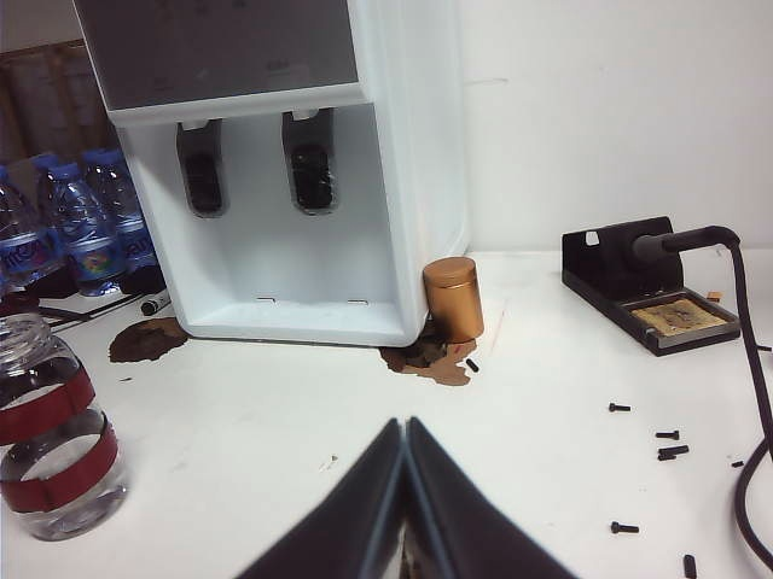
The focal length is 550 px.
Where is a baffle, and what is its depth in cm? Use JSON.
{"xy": [201, 170], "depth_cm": 47.2}
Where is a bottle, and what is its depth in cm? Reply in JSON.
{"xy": [54, 440], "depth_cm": 31.3}
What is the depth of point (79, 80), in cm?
215.5
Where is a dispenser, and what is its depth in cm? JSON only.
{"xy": [411, 180], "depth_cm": 44.3}
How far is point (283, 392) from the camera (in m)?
0.45
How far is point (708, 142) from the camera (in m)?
0.56
